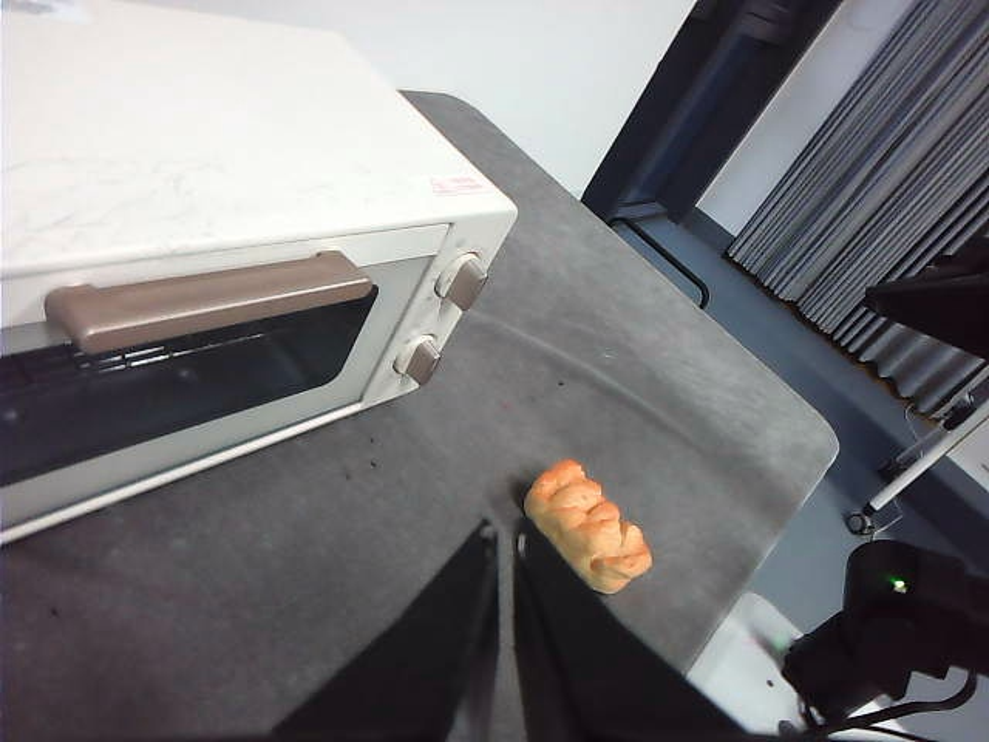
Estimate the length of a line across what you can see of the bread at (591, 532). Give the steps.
True size ≈ 10.2 cm
Edges: (539, 476), (633, 577)
Size in the image = √((633 − 539)² + (577 − 476)²) = 138 px
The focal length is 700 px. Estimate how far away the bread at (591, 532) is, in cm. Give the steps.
Depth = focal length × true size / size in the image = 700 × 10.2 / 138 = 51.7 cm
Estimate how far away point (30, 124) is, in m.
0.286
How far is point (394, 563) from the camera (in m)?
0.469
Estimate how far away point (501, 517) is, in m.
0.545
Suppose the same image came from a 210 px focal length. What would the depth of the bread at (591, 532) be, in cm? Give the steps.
Depth = focal length × true size / size in the image = 210 × 10.2 / 138 = 15.5 cm
